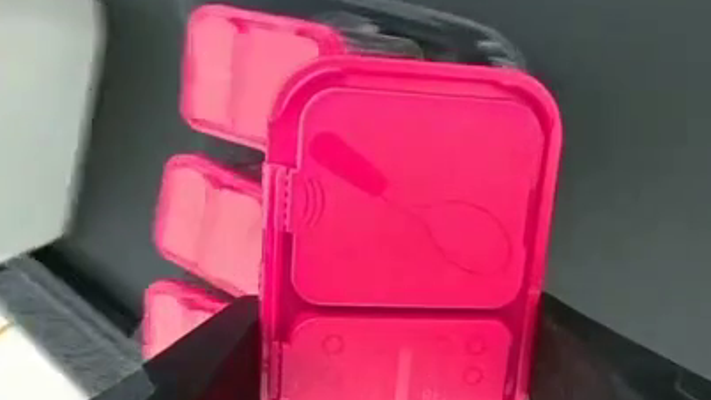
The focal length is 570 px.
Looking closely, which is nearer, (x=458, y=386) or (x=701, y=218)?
(x=458, y=386)

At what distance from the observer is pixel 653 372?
69mm

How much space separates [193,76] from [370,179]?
150mm

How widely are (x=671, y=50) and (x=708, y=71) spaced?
0.016m

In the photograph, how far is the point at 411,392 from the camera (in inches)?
3.73

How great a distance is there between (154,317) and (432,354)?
191mm

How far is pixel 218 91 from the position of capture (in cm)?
21.3

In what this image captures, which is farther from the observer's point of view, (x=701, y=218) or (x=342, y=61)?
(x=701, y=218)

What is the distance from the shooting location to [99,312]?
38.1 centimetres

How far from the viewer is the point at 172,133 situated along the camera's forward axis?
1.126ft

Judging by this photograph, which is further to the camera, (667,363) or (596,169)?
(596,169)

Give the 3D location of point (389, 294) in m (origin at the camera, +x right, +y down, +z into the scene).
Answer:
(0.005, 0.015, 0.092)

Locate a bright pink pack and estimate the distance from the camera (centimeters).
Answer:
(409,246), 9.1 centimeters

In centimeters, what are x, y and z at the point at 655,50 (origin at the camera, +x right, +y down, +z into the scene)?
(11.7, -5.8, 22.4)

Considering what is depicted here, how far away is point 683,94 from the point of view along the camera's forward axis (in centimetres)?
22.3

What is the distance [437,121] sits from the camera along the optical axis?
0.292 ft

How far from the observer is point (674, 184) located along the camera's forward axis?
0.753ft

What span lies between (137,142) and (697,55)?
300 millimetres
